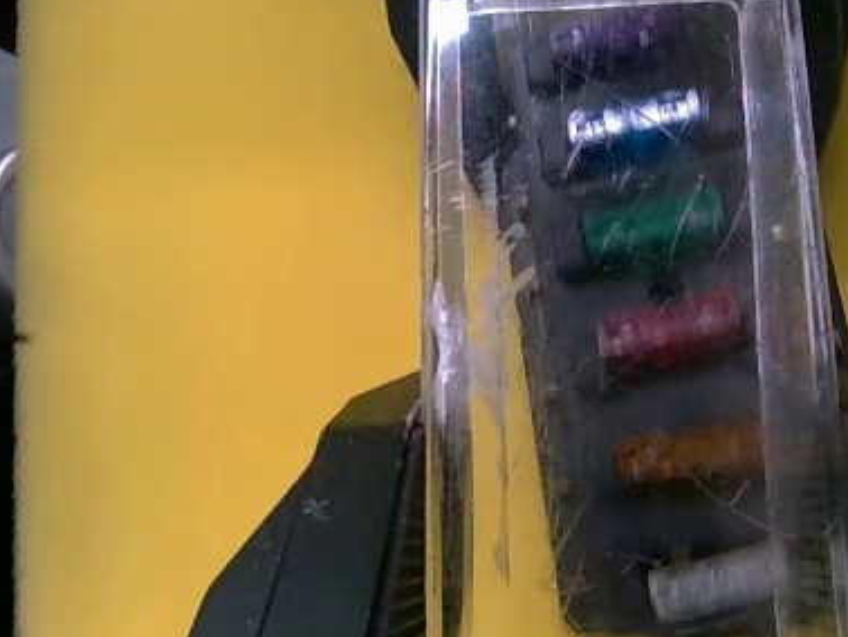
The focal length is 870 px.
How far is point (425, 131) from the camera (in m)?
0.101
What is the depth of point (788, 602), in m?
0.090
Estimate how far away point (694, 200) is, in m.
0.102
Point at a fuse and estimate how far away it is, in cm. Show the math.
Location: (669, 335)
Endpoints: (599, 351), (743, 316)
Apparent size = √((743 - 599)² + (351 - 316)²) = 148 px
Real size ≈ 1.7 cm
Depth = focal length · real size / apparent size = 870 · 1.7 / 148 = 10.0 cm
